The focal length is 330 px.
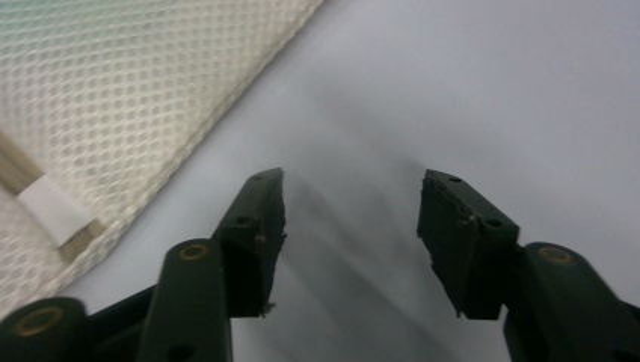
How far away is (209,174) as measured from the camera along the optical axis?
0.398 feet

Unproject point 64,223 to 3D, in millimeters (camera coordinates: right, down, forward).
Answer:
(-88, 15, 112)

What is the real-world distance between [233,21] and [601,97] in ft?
0.521

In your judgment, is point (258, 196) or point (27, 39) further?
point (27, 39)

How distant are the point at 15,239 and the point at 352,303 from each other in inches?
4.55

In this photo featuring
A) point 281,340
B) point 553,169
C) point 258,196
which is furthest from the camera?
point 553,169

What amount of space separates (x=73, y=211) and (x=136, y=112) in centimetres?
4.1

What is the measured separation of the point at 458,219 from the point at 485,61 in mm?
95

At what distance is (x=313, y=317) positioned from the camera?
112 millimetres

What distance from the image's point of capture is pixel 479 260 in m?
0.070

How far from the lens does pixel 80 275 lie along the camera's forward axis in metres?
0.110

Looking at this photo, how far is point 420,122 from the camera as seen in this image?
5.18 inches

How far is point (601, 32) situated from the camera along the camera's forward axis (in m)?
0.147

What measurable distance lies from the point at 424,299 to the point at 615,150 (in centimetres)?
10.3

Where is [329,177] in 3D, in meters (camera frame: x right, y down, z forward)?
(0.004, -0.001, 0.124)

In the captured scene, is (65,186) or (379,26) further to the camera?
(379,26)

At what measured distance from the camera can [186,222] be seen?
117 millimetres

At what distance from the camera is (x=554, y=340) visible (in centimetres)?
5.1

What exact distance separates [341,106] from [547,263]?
0.089 metres

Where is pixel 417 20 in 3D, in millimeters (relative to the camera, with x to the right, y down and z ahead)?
(43, -70, 142)

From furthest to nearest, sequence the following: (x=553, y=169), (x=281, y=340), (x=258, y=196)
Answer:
1. (x=553, y=169)
2. (x=281, y=340)
3. (x=258, y=196)

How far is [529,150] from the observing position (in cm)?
13.2
